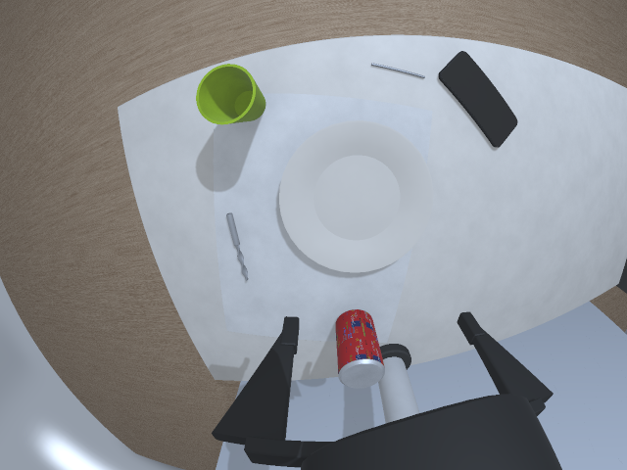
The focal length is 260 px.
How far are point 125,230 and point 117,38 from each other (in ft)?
3.853

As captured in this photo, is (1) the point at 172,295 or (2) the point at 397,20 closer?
(1) the point at 172,295

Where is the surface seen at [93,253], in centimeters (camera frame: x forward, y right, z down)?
(135.2, -153.4, 12.6)

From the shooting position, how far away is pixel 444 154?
1.078 feet

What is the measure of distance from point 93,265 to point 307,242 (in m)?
1.890

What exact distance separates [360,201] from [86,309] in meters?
2.437

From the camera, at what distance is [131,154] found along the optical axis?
337 mm

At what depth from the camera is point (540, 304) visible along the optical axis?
421mm

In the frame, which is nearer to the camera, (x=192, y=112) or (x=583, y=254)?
(x=192, y=112)

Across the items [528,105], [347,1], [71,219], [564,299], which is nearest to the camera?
[528,105]

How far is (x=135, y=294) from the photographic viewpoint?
1445 millimetres

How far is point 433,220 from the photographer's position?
364 mm

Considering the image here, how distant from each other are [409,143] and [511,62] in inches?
10.03

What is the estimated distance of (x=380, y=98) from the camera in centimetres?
30.7

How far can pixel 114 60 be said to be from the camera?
0.922 metres

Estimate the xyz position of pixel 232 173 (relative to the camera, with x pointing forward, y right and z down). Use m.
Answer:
(0.348, -0.114, -0.087)

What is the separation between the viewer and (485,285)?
40.3cm
